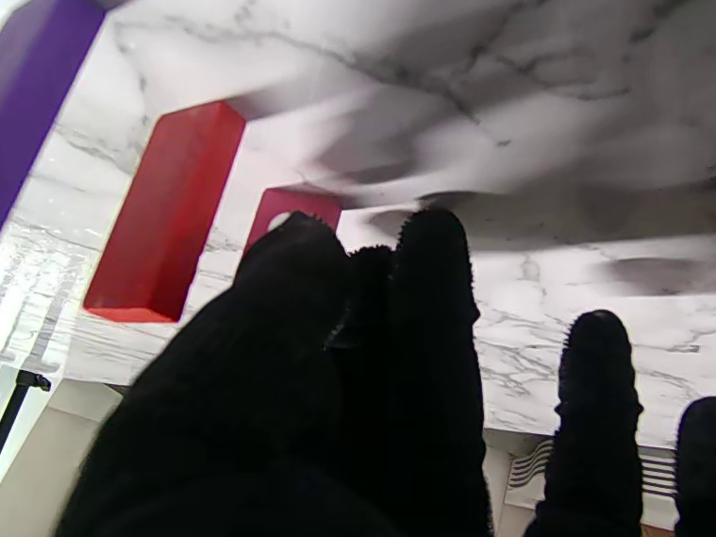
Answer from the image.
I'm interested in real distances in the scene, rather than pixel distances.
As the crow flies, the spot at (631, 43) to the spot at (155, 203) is 82 millimeters.
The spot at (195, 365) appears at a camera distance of 67 millimeters.
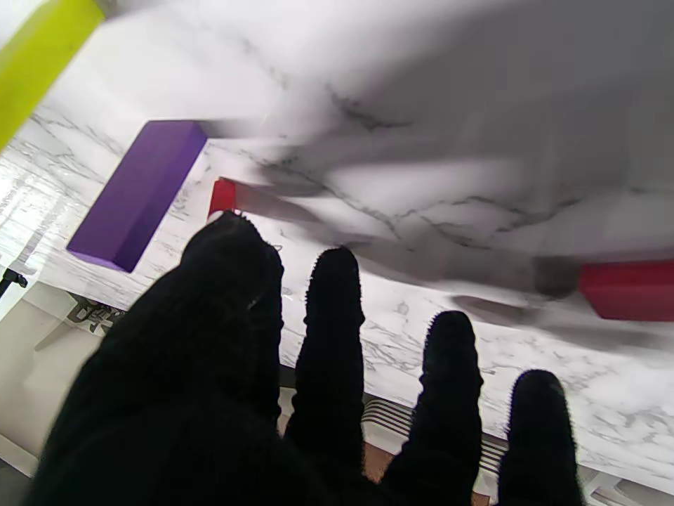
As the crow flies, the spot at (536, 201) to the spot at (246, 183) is 81 millimeters.
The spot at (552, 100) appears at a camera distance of 63 millimeters.
